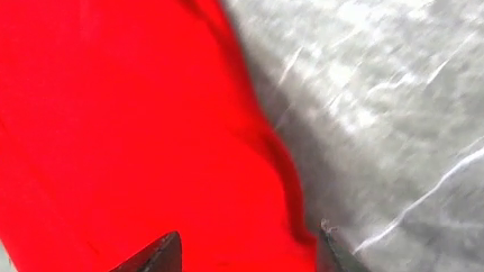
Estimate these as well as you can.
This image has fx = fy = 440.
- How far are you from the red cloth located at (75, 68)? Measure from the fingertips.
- 141 mm
